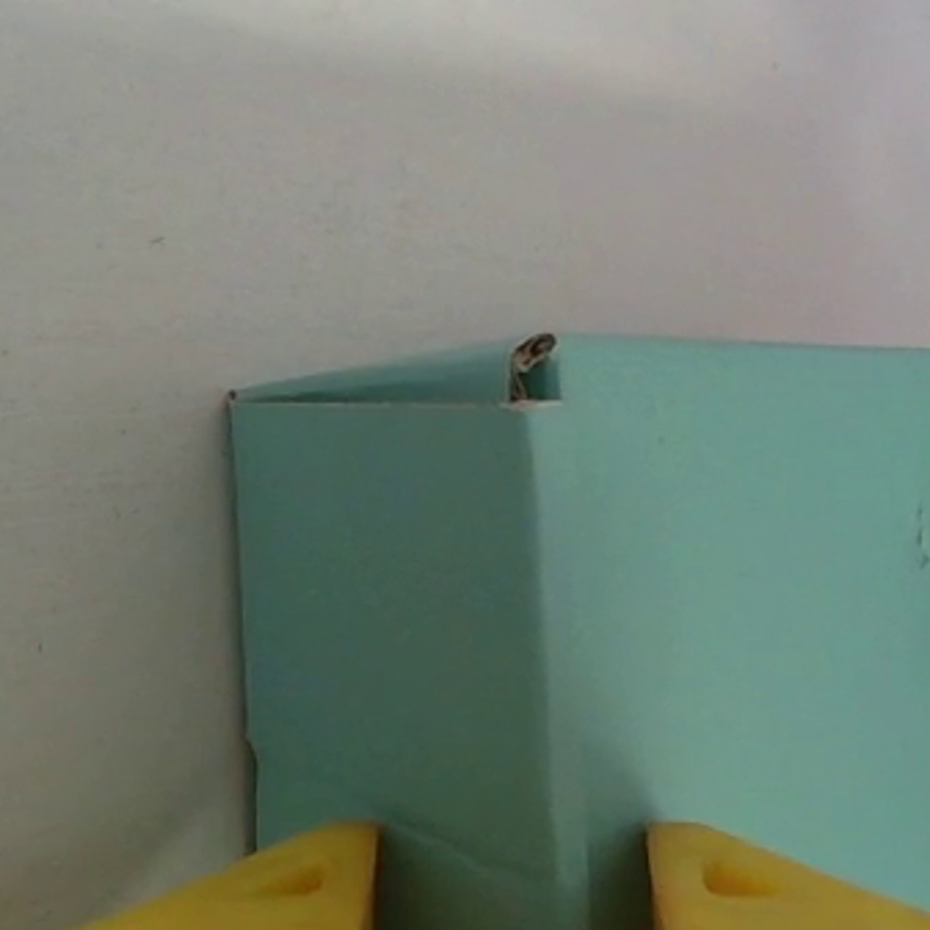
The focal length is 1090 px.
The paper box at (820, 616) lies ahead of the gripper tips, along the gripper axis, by 1.1 in.
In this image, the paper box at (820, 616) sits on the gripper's right.
